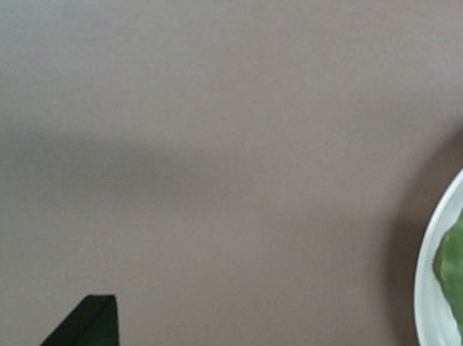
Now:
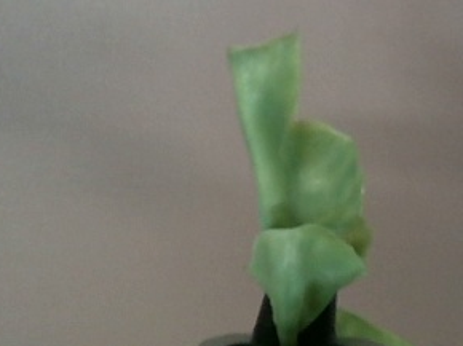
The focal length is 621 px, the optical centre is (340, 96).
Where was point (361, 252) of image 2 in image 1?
moved
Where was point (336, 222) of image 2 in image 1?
moved
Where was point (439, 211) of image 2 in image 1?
out of view
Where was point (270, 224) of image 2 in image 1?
moved
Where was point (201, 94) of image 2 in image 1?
out of view
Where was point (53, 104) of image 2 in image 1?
out of view
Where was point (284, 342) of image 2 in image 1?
on the gripper
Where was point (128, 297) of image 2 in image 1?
out of view
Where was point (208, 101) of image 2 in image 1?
out of view
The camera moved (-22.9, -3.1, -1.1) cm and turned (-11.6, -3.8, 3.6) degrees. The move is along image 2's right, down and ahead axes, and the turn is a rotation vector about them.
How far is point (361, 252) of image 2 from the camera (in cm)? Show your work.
Match in image 1: it moved, so can't triangulate
Depth by eye ≈ 15.5 cm
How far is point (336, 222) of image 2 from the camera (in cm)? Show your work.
Match in image 1: it moved, so can't triangulate
Depth by eye ≈ 15.2 cm
